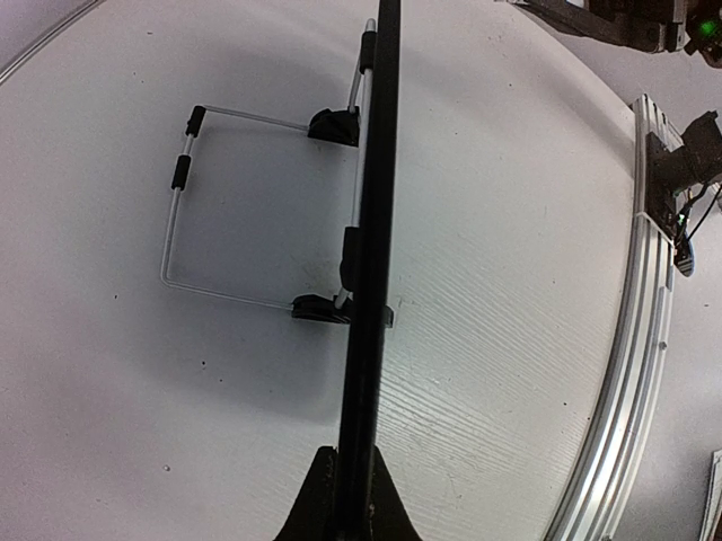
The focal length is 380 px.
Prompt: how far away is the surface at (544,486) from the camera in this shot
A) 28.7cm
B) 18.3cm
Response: A

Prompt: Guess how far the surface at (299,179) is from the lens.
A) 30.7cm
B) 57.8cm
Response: A

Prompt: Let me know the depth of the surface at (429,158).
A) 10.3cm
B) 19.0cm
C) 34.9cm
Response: C

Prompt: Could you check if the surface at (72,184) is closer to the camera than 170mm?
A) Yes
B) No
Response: B

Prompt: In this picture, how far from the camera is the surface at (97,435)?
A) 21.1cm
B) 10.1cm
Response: A

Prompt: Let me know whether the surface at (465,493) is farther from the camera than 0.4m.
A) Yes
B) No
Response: B

